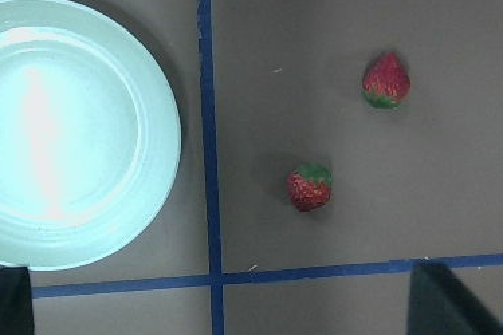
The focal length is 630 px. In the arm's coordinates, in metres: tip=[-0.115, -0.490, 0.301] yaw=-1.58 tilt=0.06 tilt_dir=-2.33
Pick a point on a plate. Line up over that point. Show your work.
Plate: pixel (36, 127)
Spot straight below the gripper: (182, 78)
Offset right in the picture ≈ -0.105 m
Offset up in the picture ≈ -0.033 m
Picture right, in the arm's axes = (cos(yaw), sin(yaw)) = (cos(-1.58), sin(-1.58)) = (-0.009, -1.000)
Picture up, in the arm's axes = (-sin(yaw), cos(yaw)) = (1.000, -0.009)
Move = offset right · picture right + offset up · picture up = -0.105 · (-0.009, -1.000) + (-0.033) · (1.000, -0.009) = (-0.032, 0.105) m
New position = tip + move = (-0.115, -0.490) + (-0.032, 0.105) = (-0.147, -0.385) m
Length of the move = √((-0.032)² + 0.105²) = 0.110 m
Lined up before moving (within 0.02 m)? 0.110 ≥ 0.02, so no
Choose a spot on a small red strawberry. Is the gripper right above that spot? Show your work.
Small red strawberry: pixel (307, 181)
Spot straight below the gripper: (182, 78)
Offset right in the picture ≈ 0.089 m
Offset up in the picture ≈ -0.073 m
Picture right, in the arm's axes = (cos(yaw), sin(yaw)) = (cos(-1.58), sin(-1.58)) = (-0.009, -1.000)
Picture up, in the arm's axes = (-sin(yaw), cos(yaw)) = (1.000, -0.009)
Move = offset right · picture right + offset up · picture up = 0.089 · (-0.009, -1.000) + (-0.073) · (1.000, -0.009) = (-0.074, -0.088) m
New position = tip + move = (-0.115, -0.490) + (-0.074, -0.088) = (-0.189, -0.578) m
Length of the move = √((-0.074)² + (-0.088)²) = 0.115 m
Lined up (within 0.02 m)? 0.115 ≥ 0.02, so no
